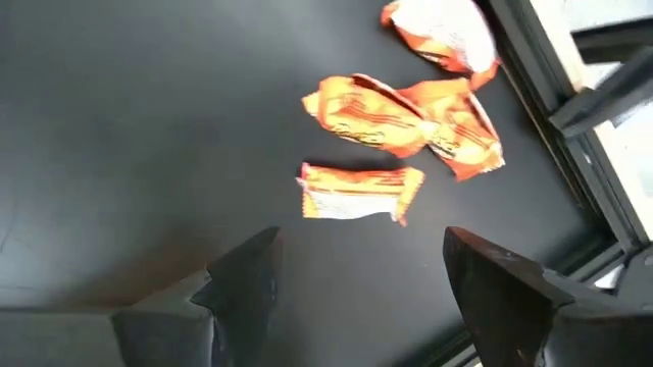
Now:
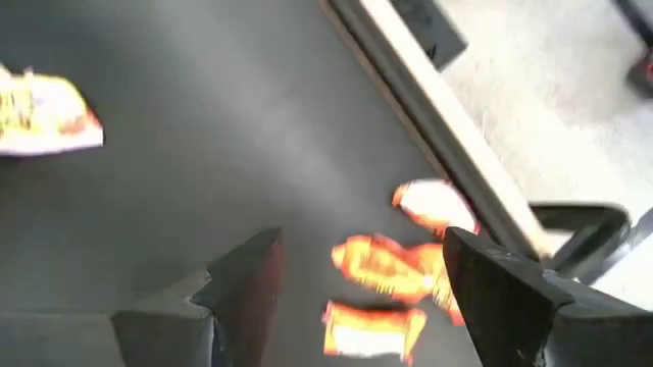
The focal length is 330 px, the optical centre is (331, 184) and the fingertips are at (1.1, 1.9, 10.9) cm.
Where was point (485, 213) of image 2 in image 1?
[508, 30]
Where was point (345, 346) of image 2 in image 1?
[327, 209]
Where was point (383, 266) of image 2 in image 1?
[369, 113]
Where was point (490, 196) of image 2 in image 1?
[520, 3]
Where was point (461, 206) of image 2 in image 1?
[478, 18]
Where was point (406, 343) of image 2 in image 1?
[399, 203]
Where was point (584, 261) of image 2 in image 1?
[628, 94]
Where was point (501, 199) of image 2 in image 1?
[532, 7]
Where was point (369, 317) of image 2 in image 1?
[353, 178]
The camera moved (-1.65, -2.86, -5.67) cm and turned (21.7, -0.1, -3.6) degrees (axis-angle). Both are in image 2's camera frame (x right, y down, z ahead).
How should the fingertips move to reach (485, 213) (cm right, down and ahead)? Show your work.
Match in image 1: (508, 30)
Lens distortion: small
Corrected for the turn = (508, 30) rotated by (-21.7, 0.1, 3.6) degrees = (498, 175)
Disparity in y = 175 - 213 = -38 px
Pixels from centre = 175 - 184 = -9 px
Depth = (focal length * move down - pixels from centre * move ahead) / disparity = (330 * (-2.86) - (-9) * (-5.67)) / (-38) = (-943.8 - 51.03) / (-38) = -994.83 / (-38) = 26.2 cm
Right of the camera = (x - centre x) * depth / focal length = (485 - 331) * 26.2 / 330 = 12.2 cm
Down from the camera = (y - centre y) * depth / focal length = (213 - 184) * 26.2 / 330 = 2.3 cm
Offset = (right, down, depth) - fingertips = (12.2, 2.3, 26.2) - (1.1, 1.9, 10.9) = (11.1, 0.4, 15.3) cm
Between the fingers? no
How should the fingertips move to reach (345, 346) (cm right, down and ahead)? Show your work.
Match in image 1: (327, 209)
Lens distortion: small
Corrected for the turn = (327, 209) rotated by (-21.7, 0.1, 3.6) degrees = (321, 345)
Disparity in x = 321 - 345 = -24 px
Pixels from centre = 321 - 331 = -10 px
Depth = (focal length * move right - pixels from centre * move ahead) / disparity = (330 * (-1.65) - (-10) * (-5.67)) / (-24) = (-544.5 - 56.7) / (-24) = -601.2 / (-24) = 25.1 cm
Right of the camera = (x - centre x) * depth / focal length = (345 - 331) * 25.1 / 330 = 1.1 cm
Down from the camera = (y - centre y) * depth / focal length = (346 - 184) * 25.1 / 330 = 12.3 cm
Offset = (right, down, depth) - fingertips = (1.1, 12.3, 25.1) - (1.1, 1.9, 10.9) = (0.0, 10.4, 14.2) cm
Between the fingers? no
